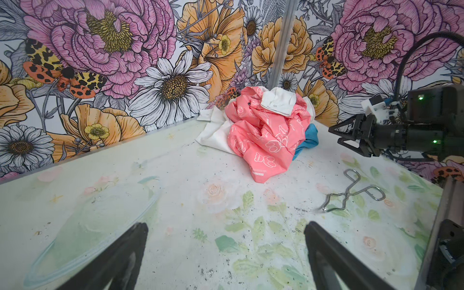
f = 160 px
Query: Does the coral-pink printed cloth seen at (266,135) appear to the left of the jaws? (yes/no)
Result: No
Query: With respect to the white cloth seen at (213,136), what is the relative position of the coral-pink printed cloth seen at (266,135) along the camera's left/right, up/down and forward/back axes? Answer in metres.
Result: right 0.151, then up 0.001, then back 0.084
